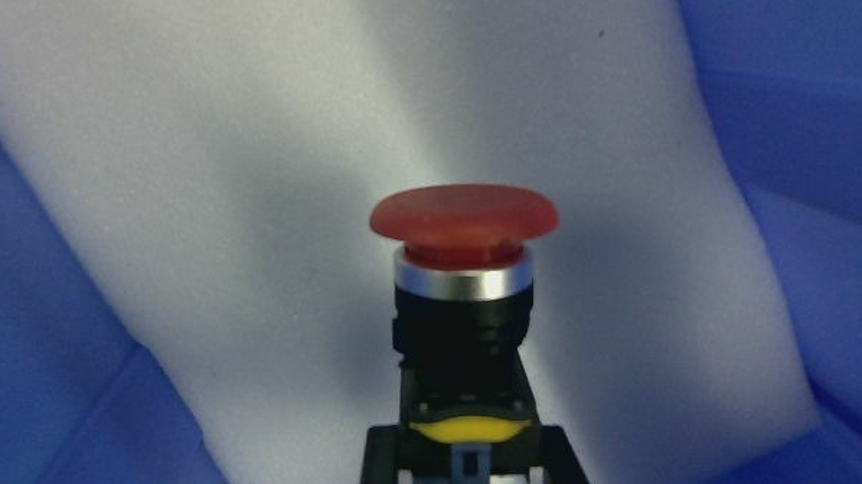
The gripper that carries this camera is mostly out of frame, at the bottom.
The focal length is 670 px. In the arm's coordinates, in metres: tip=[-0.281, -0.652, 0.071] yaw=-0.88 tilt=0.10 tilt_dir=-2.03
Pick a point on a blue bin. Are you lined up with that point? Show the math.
Blue bin: at (71, 432)
Where the gripper would land: (464, 465)
Gap right in the image ≈ -0.089 m
Gap up in the image ≈ 0.014 m
Image right, in the arm's axes = (cos(yaw), sin(yaw)) = (cos(-0.88), sin(-0.88)) = (0.637, -0.771)
Image up, in the arm's axes = (-sin(yaw), cos(yaw)) = (0.771, 0.637)
Move = gap right × image right + gap up × image up = -0.089 × (0.637, -0.771) + 0.014 × (0.771, 0.637) = (-0.046, 0.078) m
New position = tip + move = (-0.281, -0.652) + (-0.046, 0.078) = (-0.327, -0.574) m
Distance to move = √((-0.046)² + 0.078²) = 0.091 m
Lined up (within 0.02 m)? 0.091 ≥ 0.02, so no
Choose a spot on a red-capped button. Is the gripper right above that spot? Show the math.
Red-capped button: at (456, 225)
Where the gripper would land: (464, 465)
Gap right in the image ≈ -0.002 m
Gap up in the image ≈ 0.060 m
Image right, in the arm's axes = (cos(yaw), sin(yaw)) = (cos(-0.88), sin(-0.88)) = (0.637, -0.771)
Image up, in the arm's axes = (-sin(yaw), cos(yaw)) = (0.771, 0.637)
Move = gap right × image right + gap up × image up = -0.002 × (0.637, -0.771) + 0.060 × (0.771, 0.637) = (0.045, 0.040) m
New position = tip + move = (-0.281, -0.652) + (0.045, 0.040) = (-0.236, -0.612) m
Distance to move = √(0.045² + 0.040²) = 0.060 m
Lined up (within 0.02 m)? 0.060 ≥ 0.02, so no
